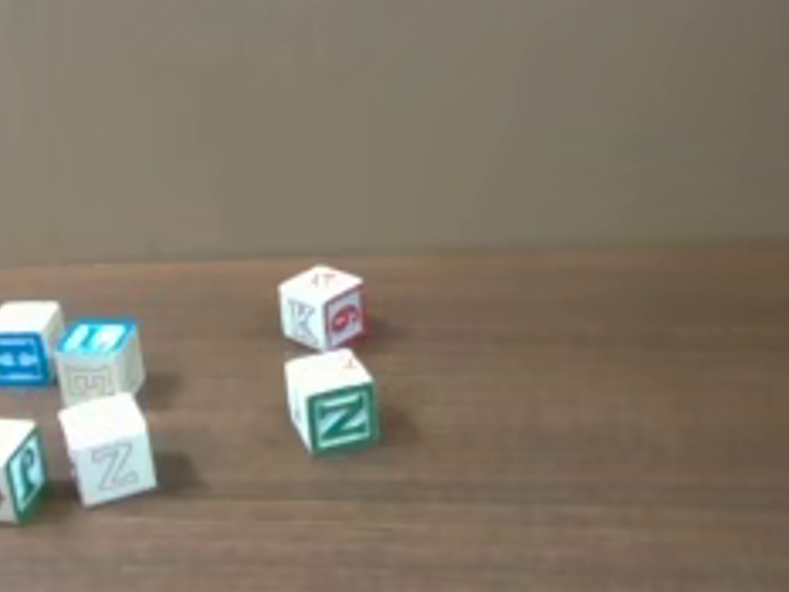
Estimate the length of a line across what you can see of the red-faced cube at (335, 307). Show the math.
True size ≈ 4.1 cm
Endpoints: (281, 314), (365, 304)
Size in the image = √((365 − 281)² + (314 − 304)²) = 85 px
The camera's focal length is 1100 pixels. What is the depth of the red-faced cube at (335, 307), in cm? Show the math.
Distance = focal length × true size ÷ size in the image = 1100 × 4.1 ÷ 85 = 53.1 cm
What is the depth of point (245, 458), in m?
0.455
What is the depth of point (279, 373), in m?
0.517
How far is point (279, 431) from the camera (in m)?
0.472
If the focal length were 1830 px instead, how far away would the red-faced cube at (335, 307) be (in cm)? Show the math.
Distance = focal length × true size ÷ size in the image = 1830 × 4.1 ÷ 85 = 88.3 cm
